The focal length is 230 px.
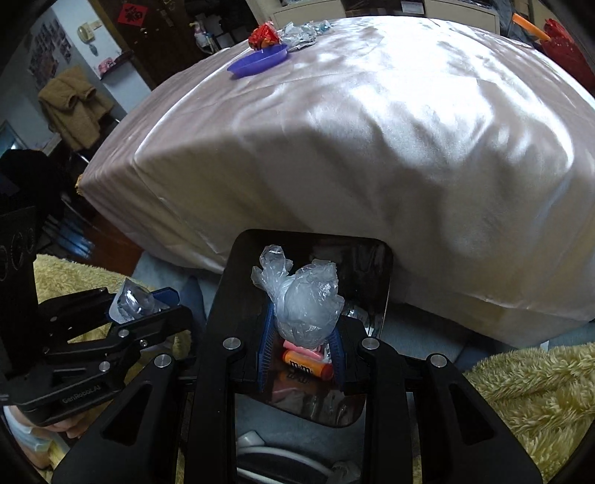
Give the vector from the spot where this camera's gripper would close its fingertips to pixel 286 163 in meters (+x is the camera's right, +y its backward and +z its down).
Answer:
(-0.008, -0.006, -0.087)

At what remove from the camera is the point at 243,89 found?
6.66 inches

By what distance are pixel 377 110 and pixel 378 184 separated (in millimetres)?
44

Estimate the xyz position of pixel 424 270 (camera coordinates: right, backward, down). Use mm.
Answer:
(122, -193, 24)

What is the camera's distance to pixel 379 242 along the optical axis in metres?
0.218

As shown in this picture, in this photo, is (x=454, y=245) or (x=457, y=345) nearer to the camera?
(x=454, y=245)

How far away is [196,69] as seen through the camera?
0.399 metres

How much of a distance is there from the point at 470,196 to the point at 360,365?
0.339 feet

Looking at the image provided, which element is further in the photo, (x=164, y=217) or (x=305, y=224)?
(x=164, y=217)

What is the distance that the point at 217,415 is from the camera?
0.046 m

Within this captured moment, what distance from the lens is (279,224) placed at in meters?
0.236

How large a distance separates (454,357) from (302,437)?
1.053ft

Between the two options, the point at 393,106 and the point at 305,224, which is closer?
the point at 393,106

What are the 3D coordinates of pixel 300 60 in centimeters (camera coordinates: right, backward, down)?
(0.4, -17.5, -18.6)

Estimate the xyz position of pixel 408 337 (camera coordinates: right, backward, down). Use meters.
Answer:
(0.201, -0.355, 0.166)

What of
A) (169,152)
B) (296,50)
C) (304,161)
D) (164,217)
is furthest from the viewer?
(164,217)

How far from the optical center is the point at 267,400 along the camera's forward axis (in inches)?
7.38

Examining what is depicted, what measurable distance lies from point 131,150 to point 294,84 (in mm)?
214

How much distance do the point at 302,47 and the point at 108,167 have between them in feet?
1.029

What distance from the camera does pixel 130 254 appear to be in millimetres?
800

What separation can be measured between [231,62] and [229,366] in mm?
400

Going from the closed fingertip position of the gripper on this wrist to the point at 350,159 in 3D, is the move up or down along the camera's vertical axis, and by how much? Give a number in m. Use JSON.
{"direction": "up", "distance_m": 0.082}

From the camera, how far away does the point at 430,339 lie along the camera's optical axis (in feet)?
1.103

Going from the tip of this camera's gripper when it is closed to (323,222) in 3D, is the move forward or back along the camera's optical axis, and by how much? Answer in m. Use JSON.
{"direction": "forward", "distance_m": 0.073}

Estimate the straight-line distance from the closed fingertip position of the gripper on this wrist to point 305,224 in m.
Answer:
0.105

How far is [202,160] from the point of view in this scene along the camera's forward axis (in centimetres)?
15.6

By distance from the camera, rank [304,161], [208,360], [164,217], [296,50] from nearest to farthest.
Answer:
[208,360], [304,161], [296,50], [164,217]
